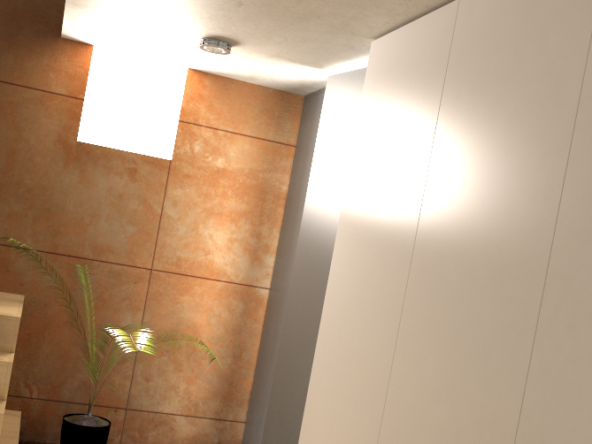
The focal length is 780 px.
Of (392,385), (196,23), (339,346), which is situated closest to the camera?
(392,385)

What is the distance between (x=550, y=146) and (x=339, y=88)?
7.24ft

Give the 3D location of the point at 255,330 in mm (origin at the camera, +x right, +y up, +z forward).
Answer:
(-273, -727, 5228)

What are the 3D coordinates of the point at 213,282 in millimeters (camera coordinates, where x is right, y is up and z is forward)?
(-542, -399, 5132)

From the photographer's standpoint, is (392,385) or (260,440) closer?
(392,385)

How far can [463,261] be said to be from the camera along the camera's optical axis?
2.58 m

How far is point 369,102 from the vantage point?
360 cm

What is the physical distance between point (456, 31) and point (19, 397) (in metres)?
3.44

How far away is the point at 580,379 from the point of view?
77.0 inches

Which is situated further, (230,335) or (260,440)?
(230,335)

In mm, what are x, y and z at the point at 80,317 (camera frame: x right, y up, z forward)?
(-1361, -604, 4867)

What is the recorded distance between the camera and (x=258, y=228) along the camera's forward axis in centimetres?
522

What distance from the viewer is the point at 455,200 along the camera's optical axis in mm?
2702

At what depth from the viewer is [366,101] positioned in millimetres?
3634

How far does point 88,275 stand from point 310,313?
1488 millimetres

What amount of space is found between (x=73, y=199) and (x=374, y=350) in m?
2.54

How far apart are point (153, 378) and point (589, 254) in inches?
140

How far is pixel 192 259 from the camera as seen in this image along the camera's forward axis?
5.09m

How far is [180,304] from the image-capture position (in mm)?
5069

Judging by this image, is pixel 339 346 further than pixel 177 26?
No

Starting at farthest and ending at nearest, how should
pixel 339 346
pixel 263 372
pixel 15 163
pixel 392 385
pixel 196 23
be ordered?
pixel 263 372, pixel 15 163, pixel 196 23, pixel 339 346, pixel 392 385

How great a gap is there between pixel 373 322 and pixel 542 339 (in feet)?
3.48

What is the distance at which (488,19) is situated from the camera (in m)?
2.73
